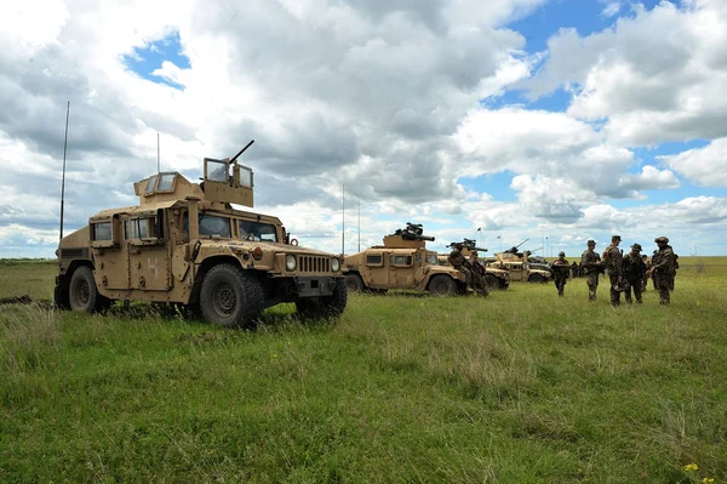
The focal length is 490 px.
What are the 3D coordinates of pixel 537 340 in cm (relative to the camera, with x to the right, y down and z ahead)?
(243, 137, 680)

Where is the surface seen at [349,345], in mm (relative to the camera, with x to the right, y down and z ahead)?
(-179, 1322, 6238)

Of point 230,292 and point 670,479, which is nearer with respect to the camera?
point 670,479

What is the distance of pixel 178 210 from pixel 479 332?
5.11 m

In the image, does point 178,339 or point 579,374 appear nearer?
point 579,374

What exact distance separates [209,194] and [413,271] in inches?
315

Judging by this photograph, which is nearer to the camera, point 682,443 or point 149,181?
point 682,443

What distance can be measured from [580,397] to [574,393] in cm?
16

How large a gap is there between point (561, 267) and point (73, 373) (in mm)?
13353

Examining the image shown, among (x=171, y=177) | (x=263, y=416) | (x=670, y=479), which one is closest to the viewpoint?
(x=670, y=479)

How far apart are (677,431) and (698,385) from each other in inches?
65.4

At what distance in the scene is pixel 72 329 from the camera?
7.21 metres

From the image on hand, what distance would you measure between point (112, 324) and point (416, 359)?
4823 millimetres

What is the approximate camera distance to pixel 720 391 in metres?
4.45

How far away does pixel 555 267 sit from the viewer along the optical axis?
14.9m

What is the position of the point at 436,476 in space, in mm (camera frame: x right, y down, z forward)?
(436, 1392, 2893)

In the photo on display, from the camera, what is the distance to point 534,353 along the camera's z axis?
19.3 ft

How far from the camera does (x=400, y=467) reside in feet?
9.85

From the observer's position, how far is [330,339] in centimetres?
664

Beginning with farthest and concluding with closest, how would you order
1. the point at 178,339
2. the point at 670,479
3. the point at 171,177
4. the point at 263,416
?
1. the point at 171,177
2. the point at 178,339
3. the point at 263,416
4. the point at 670,479

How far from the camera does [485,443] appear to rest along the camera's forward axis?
10.9ft

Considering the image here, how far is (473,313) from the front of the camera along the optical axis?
9555mm

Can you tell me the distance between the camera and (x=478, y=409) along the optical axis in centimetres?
394
